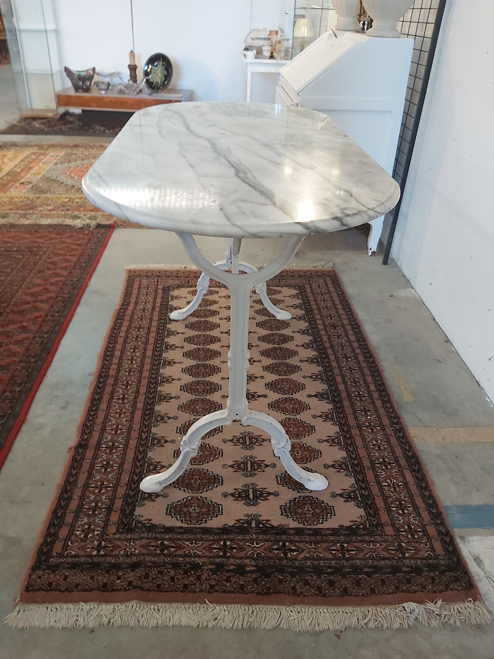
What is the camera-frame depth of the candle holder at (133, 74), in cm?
487.5
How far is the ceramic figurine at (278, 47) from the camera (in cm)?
451.6
